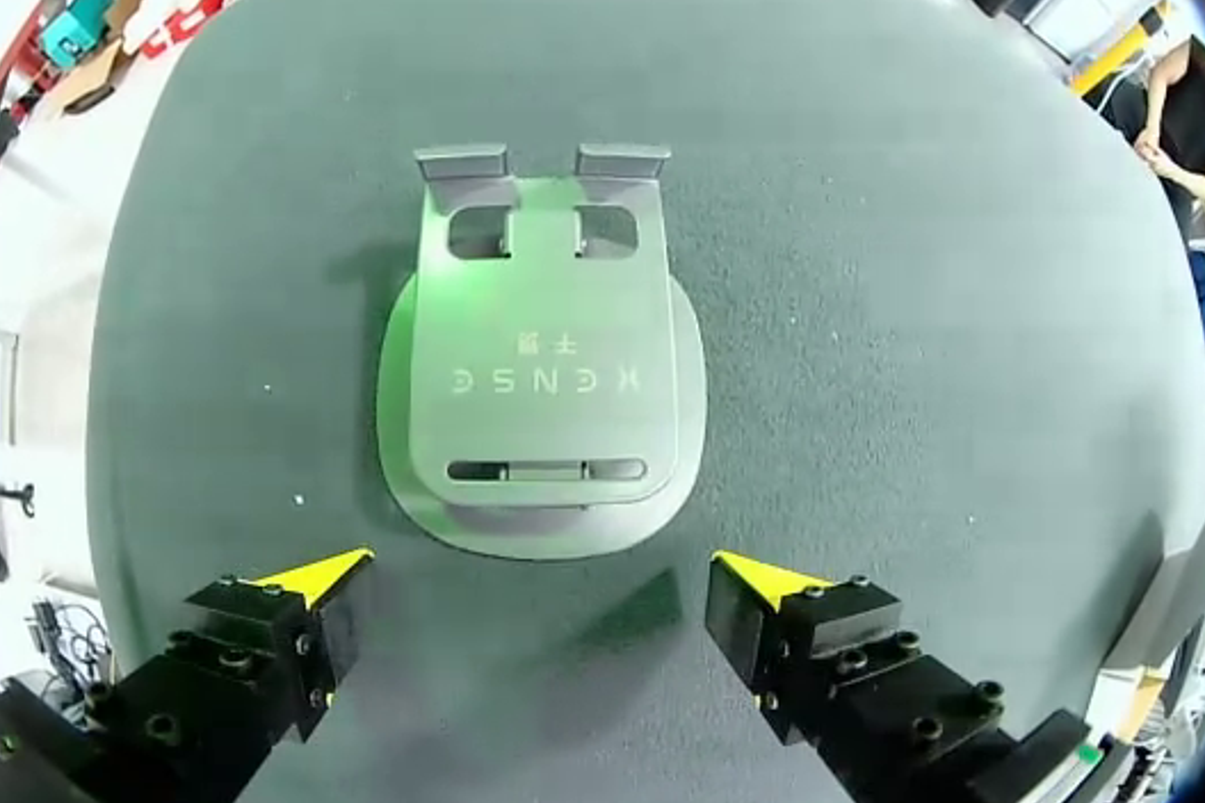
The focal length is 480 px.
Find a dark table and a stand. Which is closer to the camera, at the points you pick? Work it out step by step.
Dark table: at (909, 309), depth ≈ 12.6 cm
Stand: at (537, 366), depth ≈ 10.3 cm
Compare the depths: 10.3 < 12.6
Answer: stand
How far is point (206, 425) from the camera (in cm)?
12.0
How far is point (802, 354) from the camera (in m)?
0.124
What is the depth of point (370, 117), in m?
0.134
